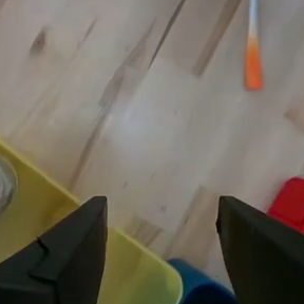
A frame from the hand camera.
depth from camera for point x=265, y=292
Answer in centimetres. Point x=265, y=292 sits 7.8 centimetres from the camera.
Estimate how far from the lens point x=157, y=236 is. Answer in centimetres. The depth at point x=157, y=236 is 29.6 centimetres.
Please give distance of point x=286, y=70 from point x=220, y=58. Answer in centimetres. The straight-line distance between point x=286, y=70 and point x=220, y=58 is 6.8 centimetres.
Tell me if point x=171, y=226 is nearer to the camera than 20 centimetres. No
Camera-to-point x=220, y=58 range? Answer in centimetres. The z-distance from the camera to point x=220, y=58 is 29.9 centimetres.
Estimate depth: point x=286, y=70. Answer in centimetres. The distance from the camera to point x=286, y=70 comes out to 32.0 centimetres.
